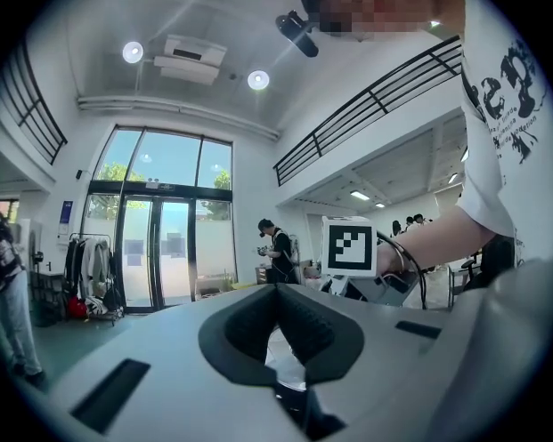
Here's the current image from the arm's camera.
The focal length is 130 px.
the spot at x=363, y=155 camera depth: 2.42 meters.
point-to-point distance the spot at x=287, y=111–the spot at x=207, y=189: 4.06 meters.
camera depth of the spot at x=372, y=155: 2.36 meters.
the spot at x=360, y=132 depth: 2.41 meters.
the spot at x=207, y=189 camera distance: 3.81 meters.
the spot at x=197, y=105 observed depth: 3.15 meters.
